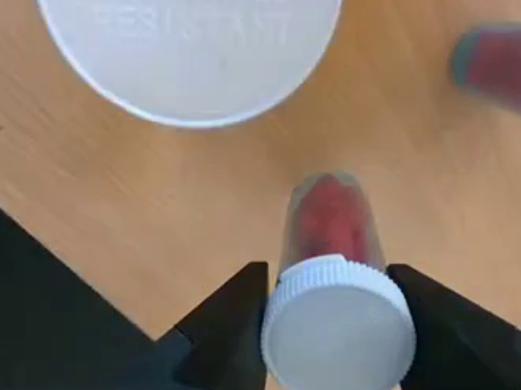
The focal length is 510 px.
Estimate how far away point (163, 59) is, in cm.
8.0
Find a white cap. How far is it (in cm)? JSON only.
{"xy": [338, 327], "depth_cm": 7.8}
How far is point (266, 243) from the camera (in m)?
0.171
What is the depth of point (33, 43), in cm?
14.3
